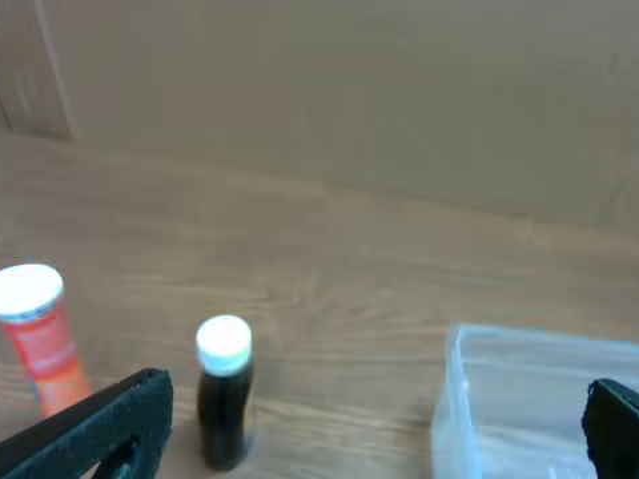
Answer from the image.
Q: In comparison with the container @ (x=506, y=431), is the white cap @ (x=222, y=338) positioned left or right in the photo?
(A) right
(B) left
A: B
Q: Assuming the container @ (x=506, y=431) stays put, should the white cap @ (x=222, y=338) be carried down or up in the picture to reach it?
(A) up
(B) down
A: B
